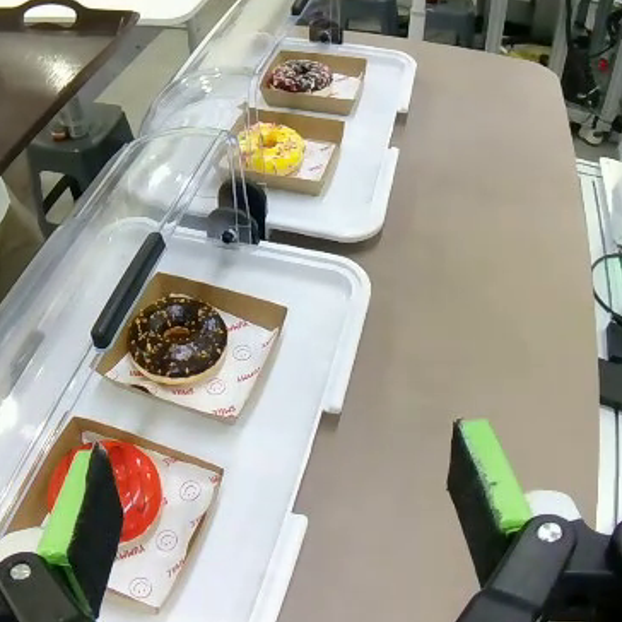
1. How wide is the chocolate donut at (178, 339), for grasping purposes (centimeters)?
8.9 cm
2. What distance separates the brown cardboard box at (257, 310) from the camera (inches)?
23.4 in
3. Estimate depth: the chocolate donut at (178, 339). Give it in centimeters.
56.2 cm
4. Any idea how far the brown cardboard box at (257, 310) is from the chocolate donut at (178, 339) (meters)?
0.083 m
